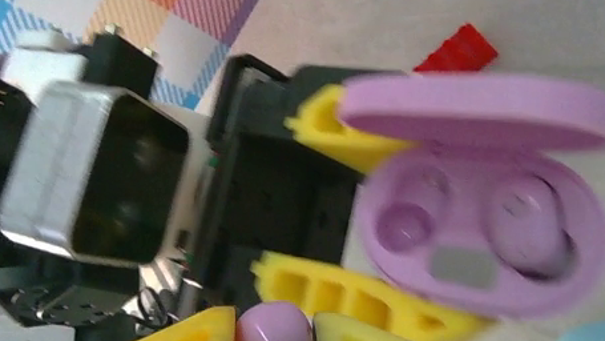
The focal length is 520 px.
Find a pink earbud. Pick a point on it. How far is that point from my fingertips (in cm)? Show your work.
Where the fingertips would meet: pixel (276, 339), depth ~ 9.3 cm
Pink earbud: pixel (527, 233), depth ~ 11.7 cm
Ahead = object depth - fingertip depth = 11.7 - 9.3 = 2.4 cm
Right of the fingertips ~ 5.7 cm
Down from the fingertips ~ -1.4 cm
Distance = sqrt(ahead**2 + right**2 + down**2) = sqrt(2.4**2 + 5.7**2 + (-1.4)**2) = 6.3 cm
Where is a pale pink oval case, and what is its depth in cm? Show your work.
Position in the image: (476, 223)
Edge pixels: (361, 191), (596, 198)
Size in the image = sqrt((596 - 361)**2 + (198 - 191)**2) = 235 px
Real size ~ 5.6 cm
Depth = focal length * real size / size in the image = 520 * 5.6 / 235 = 12.4 cm
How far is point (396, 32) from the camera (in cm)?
50.0
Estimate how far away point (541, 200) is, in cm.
11.7
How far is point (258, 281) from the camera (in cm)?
15.3
